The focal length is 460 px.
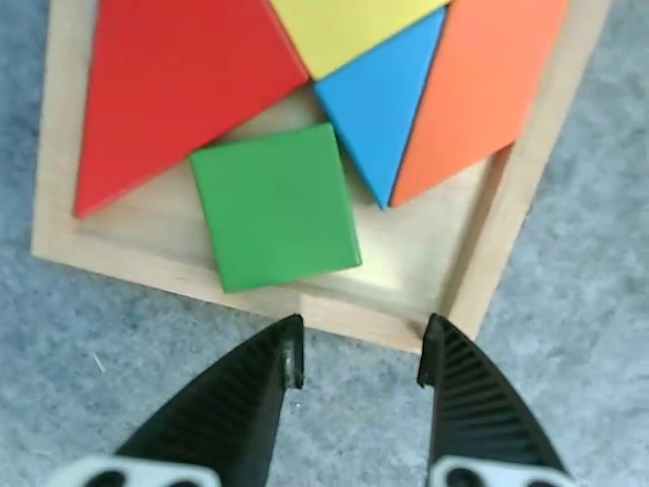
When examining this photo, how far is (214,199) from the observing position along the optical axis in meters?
0.112

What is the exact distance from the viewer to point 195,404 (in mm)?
89

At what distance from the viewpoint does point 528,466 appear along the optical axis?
76 millimetres

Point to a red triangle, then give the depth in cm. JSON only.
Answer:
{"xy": [171, 90], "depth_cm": 10.6}

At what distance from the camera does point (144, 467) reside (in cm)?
7.2

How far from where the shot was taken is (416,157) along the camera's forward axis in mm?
110

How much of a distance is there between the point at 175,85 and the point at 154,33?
1.1cm

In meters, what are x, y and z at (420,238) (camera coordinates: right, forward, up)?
(0.022, 0.123, 0.001)

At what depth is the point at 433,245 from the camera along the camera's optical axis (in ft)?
0.404

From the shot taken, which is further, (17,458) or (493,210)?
(17,458)

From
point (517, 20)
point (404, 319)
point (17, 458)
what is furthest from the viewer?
point (17, 458)

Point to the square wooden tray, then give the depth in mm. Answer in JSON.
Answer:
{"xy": [508, 224], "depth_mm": 118}

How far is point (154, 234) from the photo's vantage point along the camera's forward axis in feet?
0.403

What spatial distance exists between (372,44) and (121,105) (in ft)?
0.196

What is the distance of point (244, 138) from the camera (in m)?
0.116

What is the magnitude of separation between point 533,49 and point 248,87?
0.215ft

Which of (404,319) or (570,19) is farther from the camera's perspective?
(404,319)

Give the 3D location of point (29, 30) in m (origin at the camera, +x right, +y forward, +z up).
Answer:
(-0.075, 0.111, 0.052)

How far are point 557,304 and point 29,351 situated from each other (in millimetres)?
155
